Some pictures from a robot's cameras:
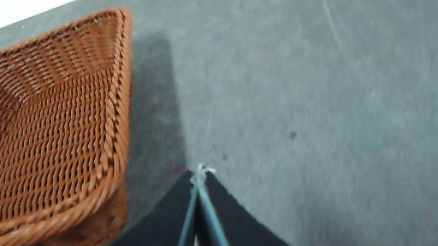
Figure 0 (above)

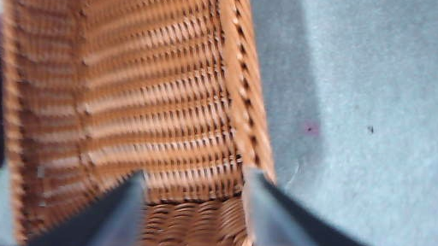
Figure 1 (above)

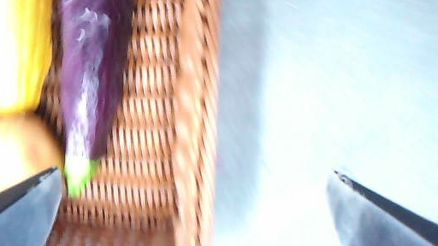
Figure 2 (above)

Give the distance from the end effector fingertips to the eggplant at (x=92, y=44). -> 4.7 inches
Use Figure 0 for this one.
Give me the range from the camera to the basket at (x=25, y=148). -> 13.9 inches
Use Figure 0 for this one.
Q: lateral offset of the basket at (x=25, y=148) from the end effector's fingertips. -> left: 6.3 inches
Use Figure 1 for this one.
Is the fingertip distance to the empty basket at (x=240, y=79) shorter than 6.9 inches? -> yep
